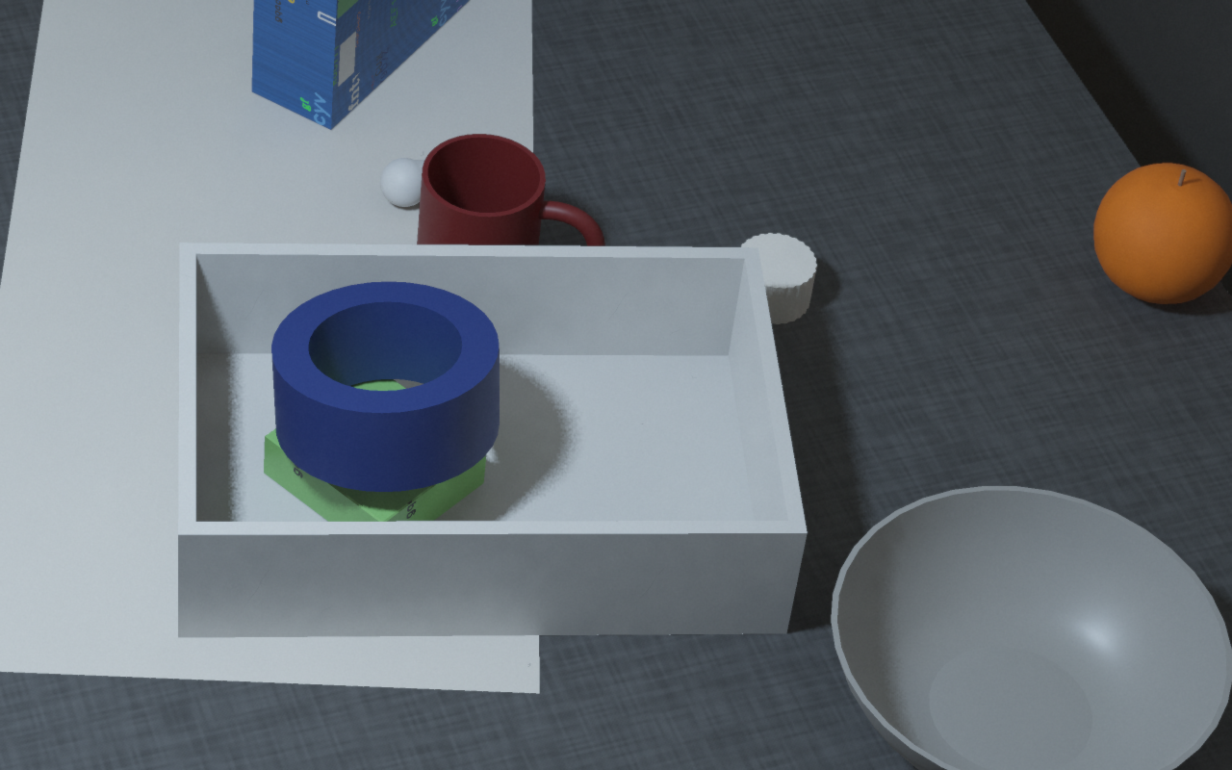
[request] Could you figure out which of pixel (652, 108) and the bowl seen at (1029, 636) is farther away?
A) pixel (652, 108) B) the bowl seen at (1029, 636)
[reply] A)
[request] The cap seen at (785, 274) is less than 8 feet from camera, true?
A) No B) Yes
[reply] B)
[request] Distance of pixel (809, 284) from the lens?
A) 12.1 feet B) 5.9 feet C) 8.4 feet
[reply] B)
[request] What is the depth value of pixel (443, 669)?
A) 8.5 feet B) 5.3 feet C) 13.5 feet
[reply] B)
